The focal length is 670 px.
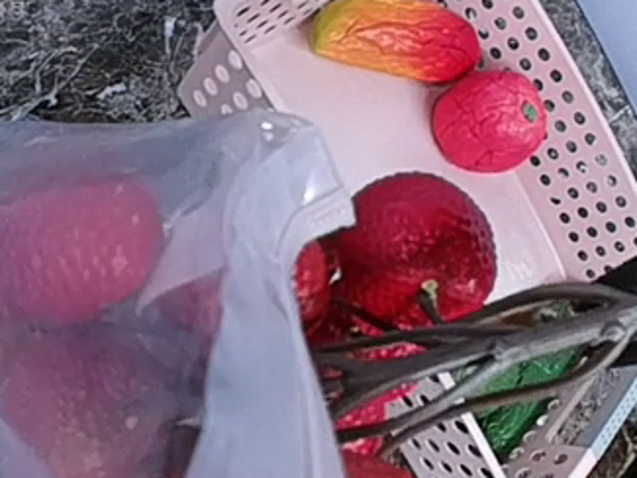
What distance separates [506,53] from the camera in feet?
1.342

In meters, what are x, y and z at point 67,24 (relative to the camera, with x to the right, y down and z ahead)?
(-0.124, -0.111, 0.314)

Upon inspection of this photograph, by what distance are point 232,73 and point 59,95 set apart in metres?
0.092

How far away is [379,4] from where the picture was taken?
364mm

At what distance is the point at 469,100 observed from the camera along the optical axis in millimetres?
384

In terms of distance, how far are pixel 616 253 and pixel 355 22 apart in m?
0.228

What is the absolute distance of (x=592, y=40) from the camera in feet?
1.832

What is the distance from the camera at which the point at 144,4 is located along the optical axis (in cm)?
33.9

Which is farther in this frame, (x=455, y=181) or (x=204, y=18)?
(x=455, y=181)

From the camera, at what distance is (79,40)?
31.6cm

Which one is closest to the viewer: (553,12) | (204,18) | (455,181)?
(204,18)

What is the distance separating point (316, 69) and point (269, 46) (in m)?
0.031

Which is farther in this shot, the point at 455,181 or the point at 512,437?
the point at 455,181

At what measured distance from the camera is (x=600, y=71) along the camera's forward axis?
55.3 cm

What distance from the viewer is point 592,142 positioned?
0.399 m

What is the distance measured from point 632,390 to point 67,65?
35.4 cm

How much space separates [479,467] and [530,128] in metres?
0.195

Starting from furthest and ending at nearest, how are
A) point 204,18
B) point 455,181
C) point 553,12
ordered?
point 553,12, point 455,181, point 204,18

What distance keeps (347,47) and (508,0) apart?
4.35 inches

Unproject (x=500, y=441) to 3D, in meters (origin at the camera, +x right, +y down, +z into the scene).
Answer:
(0.103, 0.109, 0.352)

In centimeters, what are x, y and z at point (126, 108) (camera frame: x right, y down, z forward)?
(-9.5, -6.6, 32.2)

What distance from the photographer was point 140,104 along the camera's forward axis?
1.070 ft
